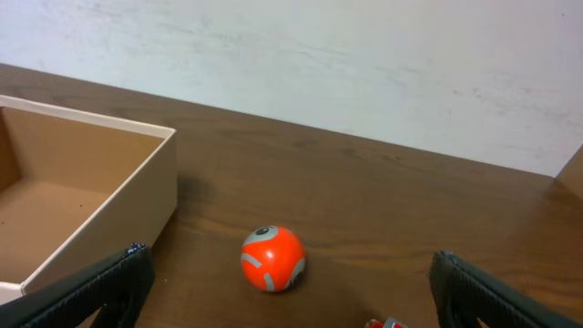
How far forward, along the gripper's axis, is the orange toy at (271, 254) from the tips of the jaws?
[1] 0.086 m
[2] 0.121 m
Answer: 2
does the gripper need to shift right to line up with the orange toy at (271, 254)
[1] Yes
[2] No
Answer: 2
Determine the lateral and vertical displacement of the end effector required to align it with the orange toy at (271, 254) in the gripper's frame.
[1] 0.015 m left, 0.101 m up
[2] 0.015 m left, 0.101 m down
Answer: 2
